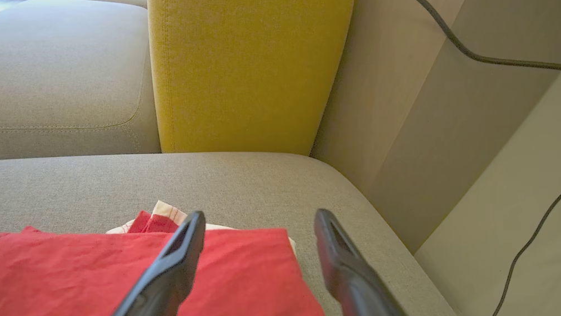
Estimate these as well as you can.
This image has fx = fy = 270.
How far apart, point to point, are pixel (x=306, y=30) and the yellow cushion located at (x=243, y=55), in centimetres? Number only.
9.8

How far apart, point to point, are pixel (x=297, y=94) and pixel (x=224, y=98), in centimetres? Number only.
12.0

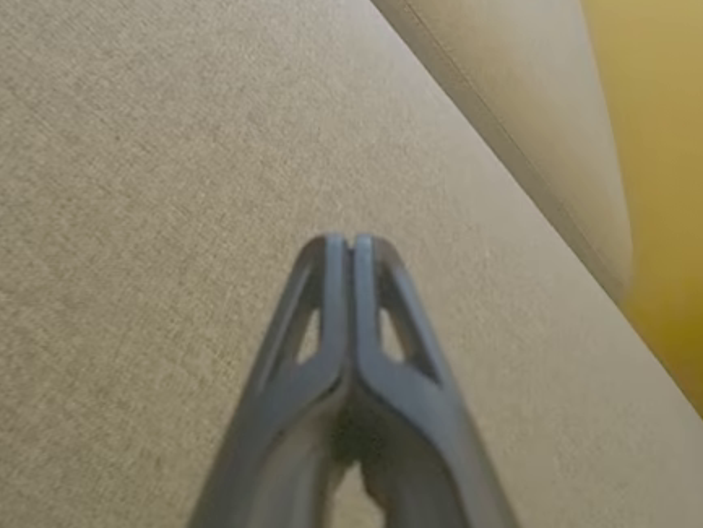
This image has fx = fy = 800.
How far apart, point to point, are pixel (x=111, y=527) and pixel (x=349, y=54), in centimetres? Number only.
25.5

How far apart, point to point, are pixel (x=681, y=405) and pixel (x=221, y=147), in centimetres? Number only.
47.5

